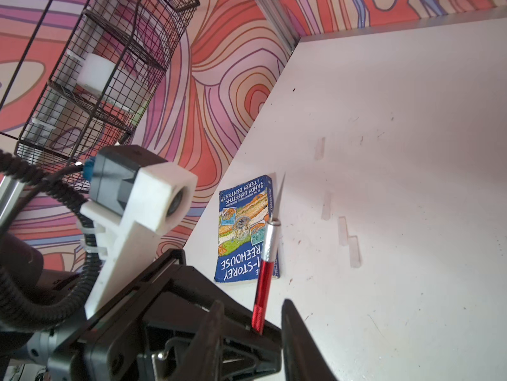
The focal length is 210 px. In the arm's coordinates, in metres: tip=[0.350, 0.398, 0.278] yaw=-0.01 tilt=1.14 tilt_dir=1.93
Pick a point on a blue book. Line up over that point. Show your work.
Blue book: at (246, 231)
Spot straight below the gripper: (381, 324)
Offset right in the image: about -0.206 m
Offset up in the image: about 0.155 m
Image right, in the arm's axes = (cos(yaw), sin(yaw)) = (cos(-0.01), sin(-0.01)) = (1.000, -0.010)
Image up, in the arm's axes = (-sin(yaw), cos(yaw)) = (0.010, 1.000)
Move = offset right * image right + offset up * image up = -0.206 * (1.000, -0.010) + 0.155 * (0.010, 1.000) = (-0.204, 0.157) m
Goal = tip + move = (0.350, 0.398) + (-0.204, 0.157) = (0.146, 0.555) m
Length of the move = sqrt((-0.204)^2 + 0.157^2) = 0.257 m
Lined up before the move (within 0.02 m)? 0.257 >= 0.02, so no
